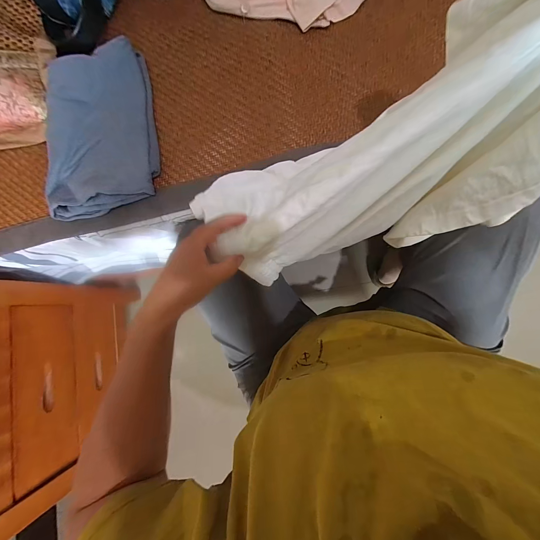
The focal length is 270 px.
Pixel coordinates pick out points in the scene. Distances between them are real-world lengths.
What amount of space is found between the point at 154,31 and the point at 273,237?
0.470m

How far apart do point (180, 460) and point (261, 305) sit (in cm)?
69.4

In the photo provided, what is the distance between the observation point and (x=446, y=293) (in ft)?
1.397

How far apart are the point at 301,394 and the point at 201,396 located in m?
0.850

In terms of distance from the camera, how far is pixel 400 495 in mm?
158

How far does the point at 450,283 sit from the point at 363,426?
0.318 m

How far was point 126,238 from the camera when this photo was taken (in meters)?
0.520

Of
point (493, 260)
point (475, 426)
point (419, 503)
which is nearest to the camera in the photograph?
point (419, 503)

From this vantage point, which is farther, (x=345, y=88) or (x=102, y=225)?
(x=102, y=225)

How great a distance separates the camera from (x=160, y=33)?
0.474 meters

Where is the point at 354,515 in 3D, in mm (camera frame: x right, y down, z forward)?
(50, 145, 159)

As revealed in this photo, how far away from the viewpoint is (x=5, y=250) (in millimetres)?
486

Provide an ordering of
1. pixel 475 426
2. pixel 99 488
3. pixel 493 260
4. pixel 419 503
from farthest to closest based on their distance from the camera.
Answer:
pixel 493 260
pixel 99 488
pixel 475 426
pixel 419 503

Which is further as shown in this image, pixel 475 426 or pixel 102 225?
pixel 102 225

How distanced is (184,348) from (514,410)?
0.933 metres

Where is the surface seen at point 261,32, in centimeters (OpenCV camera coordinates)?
(-1.3, -38.3, 43.5)

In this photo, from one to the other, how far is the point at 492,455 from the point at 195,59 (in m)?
0.617

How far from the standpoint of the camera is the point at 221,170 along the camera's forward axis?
0.437m

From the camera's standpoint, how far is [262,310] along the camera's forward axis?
48.0 centimetres

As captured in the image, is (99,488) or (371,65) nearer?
(99,488)

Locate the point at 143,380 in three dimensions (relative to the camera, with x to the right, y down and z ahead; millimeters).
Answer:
(-128, 113, 274)

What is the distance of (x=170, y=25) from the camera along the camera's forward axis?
47.5 cm

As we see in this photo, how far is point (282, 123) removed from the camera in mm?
414
